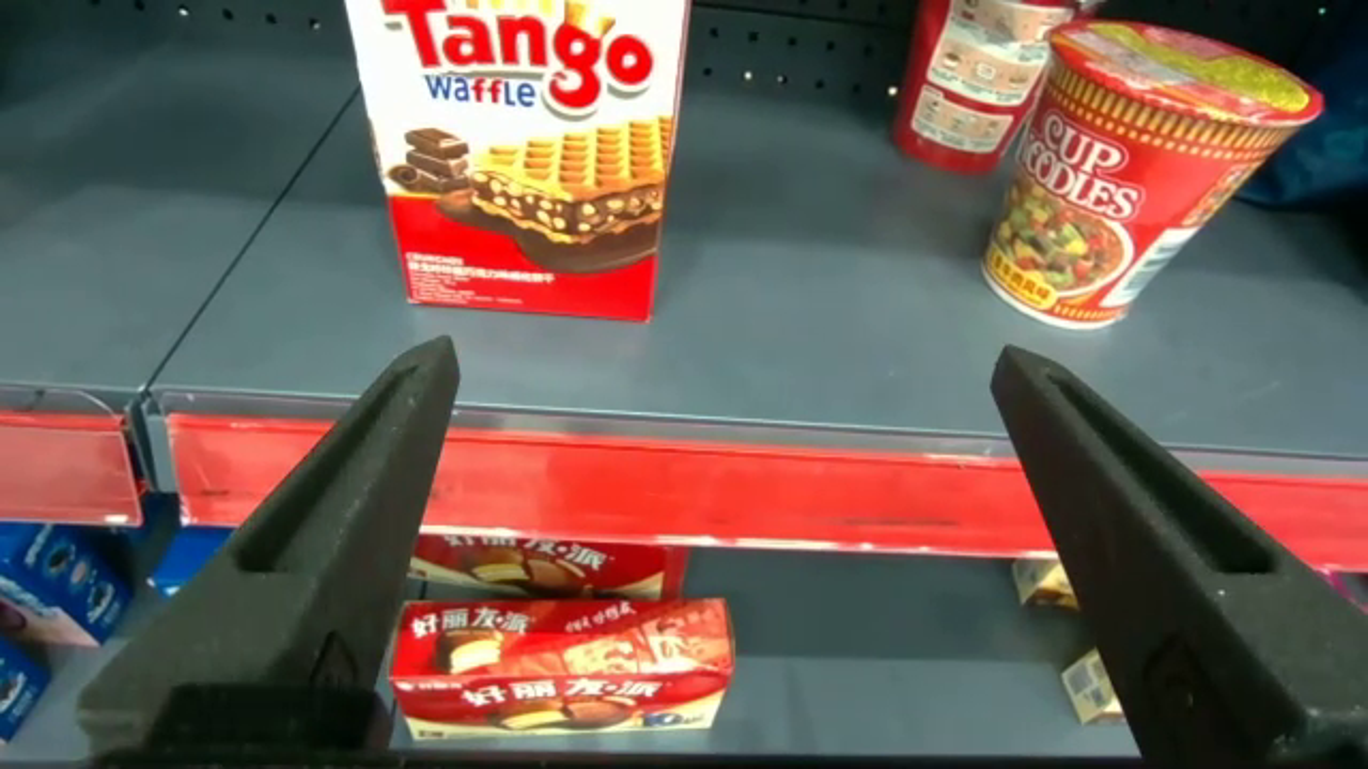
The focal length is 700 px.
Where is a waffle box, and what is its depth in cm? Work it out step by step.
Position in the image: (520, 88)
Edge pixels: (377, 160), (670, 160)
Span in pixels = 670 - 377 = 293 px
Physical span ≈ 10.4 cm
Distance = focal length · physical span / span in pixels = 700 · 10.4 / 293 = 24.8 cm
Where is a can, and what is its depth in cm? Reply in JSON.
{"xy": [980, 50], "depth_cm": 38.6}
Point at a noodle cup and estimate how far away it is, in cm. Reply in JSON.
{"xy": [1161, 120], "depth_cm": 25.0}
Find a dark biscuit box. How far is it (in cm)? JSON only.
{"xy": [501, 565], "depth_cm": 59.4}
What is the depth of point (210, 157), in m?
0.350
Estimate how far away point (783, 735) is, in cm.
64.1
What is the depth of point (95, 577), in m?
0.576
